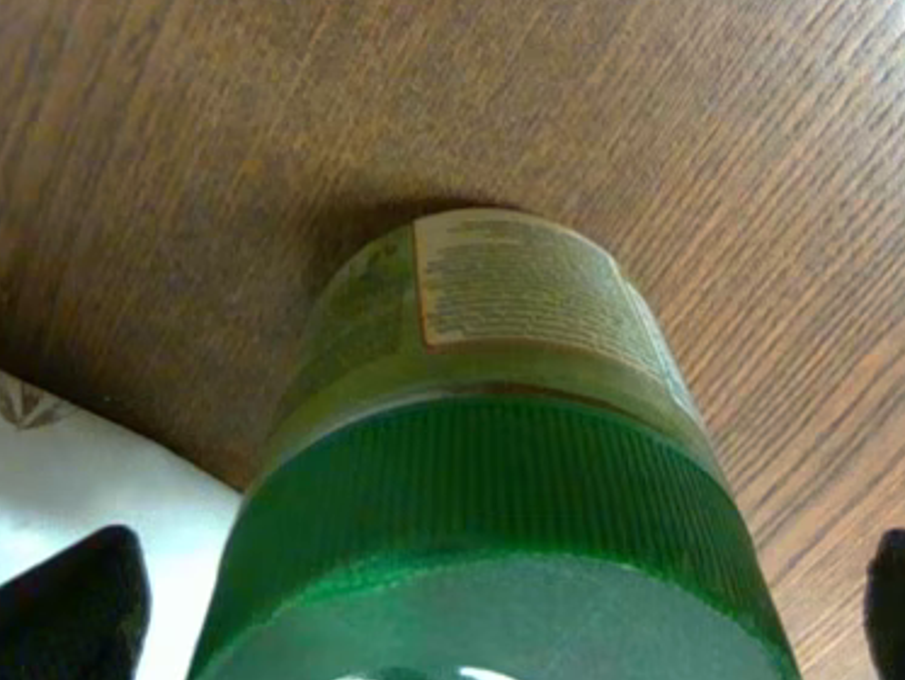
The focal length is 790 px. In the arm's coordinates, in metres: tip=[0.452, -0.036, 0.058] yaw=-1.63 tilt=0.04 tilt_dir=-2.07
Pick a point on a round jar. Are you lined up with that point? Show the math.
Round jar: pixel (510, 299)
Going straight down, the gripper lands at: (496, 572)
Gap right in the image: about 0.003 m
Gap up in the image: about 0.023 m
Image right, in the arm's axes = (cos(yaw), sin(yaw)) = (cos(-1.63), sin(-1.63)) = (-0.059, -0.998)
Image up, in the arm's axes = (-sin(yaw), cos(yaw)) = (0.998, -0.059)
Move = gap right * image right + gap up * image up = 0.003 * (-0.059, -0.998) + 0.023 * (0.998, -0.059) = (0.023, -0.004) m
Target = tip + move = (0.452, -0.036) + (0.023, -0.004) = (0.475, -0.040) m
Length of the move = sqrt(0.023^2 + (-0.004)^2) = 0.023 m
Lined up (within 0.02 m)? 0.023 >= 0.02, so no
